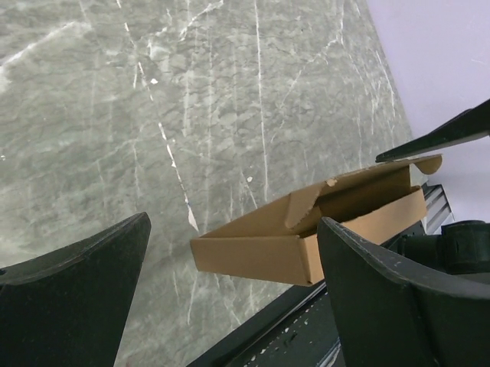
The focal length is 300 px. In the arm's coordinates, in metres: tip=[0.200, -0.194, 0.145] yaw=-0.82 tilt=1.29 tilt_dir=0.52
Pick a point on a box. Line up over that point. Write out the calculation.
Box: at (269, 244)
Spot straight below the gripper: (136, 245)
Offset right in the image: about 0.050 m
Offset up in the image: about -0.005 m
Image right, in the arm's axes = (cos(yaw), sin(yaw)) = (cos(-0.82), sin(-0.82)) = (0.682, -0.731)
Image up, in the arm's axes = (-sin(yaw), cos(yaw)) = (0.731, 0.682)
Move = offset right * image right + offset up * image up = 0.050 * (0.682, -0.731) + (-0.005) * (0.731, 0.682) = (0.030, -0.040) m
Target = tip + move = (0.200, -0.194) + (0.030, -0.040) = (0.230, -0.234) m
Length of the move = sqrt(0.030^2 + (-0.040)^2) = 0.050 m
Already lined up (within 0.02 m)? 0.050 >= 0.02, so no
